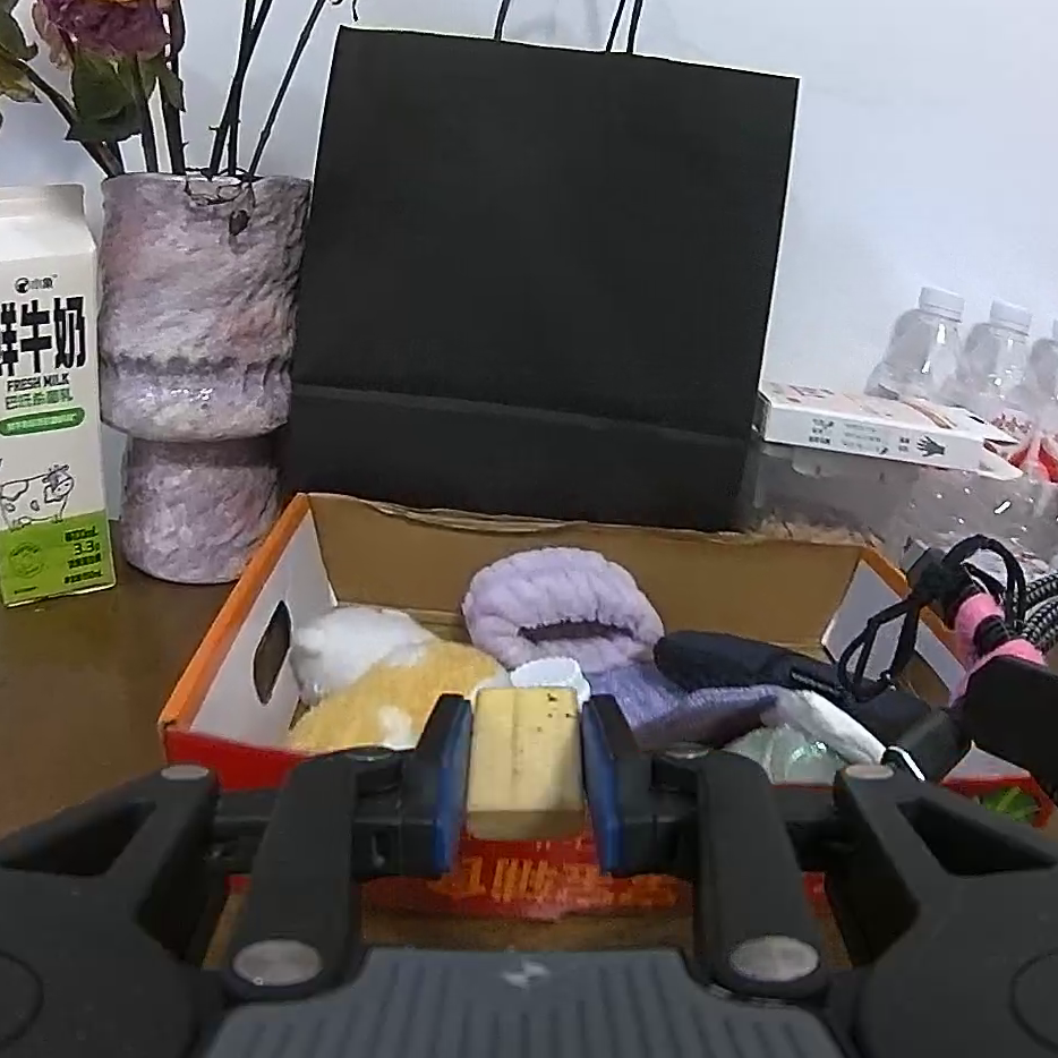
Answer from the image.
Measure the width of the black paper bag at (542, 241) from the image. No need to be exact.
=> About 25 centimeters
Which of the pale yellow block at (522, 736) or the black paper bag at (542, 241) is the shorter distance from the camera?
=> The pale yellow block
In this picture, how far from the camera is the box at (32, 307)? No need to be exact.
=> About 38 centimeters
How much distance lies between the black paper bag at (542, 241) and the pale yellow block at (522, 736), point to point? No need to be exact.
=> About 34 centimeters
